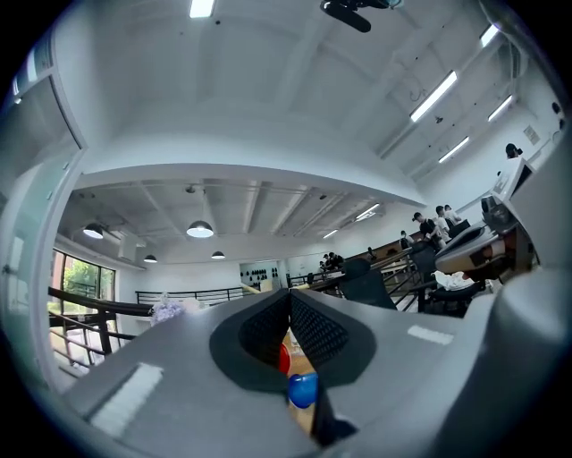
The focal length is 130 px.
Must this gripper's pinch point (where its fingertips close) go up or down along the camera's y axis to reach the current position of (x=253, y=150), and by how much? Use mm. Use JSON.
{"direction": "up", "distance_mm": 871}

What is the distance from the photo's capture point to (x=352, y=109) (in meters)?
2.03

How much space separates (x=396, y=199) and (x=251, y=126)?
132.35 inches

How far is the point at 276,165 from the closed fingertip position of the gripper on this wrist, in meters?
1.45

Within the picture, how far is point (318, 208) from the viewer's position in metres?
5.41

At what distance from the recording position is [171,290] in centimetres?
422.6

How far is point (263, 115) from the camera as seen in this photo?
68.85 inches

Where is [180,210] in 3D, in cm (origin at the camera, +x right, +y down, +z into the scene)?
(-339.5, -44.4, 356.2)

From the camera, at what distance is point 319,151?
6.114 feet

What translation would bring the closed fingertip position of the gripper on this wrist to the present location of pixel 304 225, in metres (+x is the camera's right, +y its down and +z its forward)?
(0.762, -0.004, 6.406)

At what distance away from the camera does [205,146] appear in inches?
45.46

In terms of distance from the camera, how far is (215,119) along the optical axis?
1.39 metres

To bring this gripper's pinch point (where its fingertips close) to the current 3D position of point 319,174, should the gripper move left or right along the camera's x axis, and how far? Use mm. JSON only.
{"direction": "right", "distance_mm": 373}

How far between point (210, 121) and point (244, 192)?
254.8 cm

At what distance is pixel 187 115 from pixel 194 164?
1062 millimetres

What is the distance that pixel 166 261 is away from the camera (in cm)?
454.2

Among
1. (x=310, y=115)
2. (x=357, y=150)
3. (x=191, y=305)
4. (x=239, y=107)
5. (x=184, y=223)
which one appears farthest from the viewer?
(x=184, y=223)

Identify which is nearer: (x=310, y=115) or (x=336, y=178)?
(x=336, y=178)

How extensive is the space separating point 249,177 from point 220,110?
4.254 ft

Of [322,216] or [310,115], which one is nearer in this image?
[310,115]

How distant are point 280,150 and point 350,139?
2170mm

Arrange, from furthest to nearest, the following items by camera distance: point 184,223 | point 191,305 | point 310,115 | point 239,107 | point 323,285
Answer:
point 184,223
point 310,115
point 239,107
point 323,285
point 191,305

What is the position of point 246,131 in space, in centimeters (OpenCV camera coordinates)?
(-53.2, -117.1, 146.7)

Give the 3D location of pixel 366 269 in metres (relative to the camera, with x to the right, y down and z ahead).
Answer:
(0.720, 0.413, 1.107)

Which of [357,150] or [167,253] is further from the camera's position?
[167,253]

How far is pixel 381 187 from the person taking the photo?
7.321 feet

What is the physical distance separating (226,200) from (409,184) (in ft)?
19.47
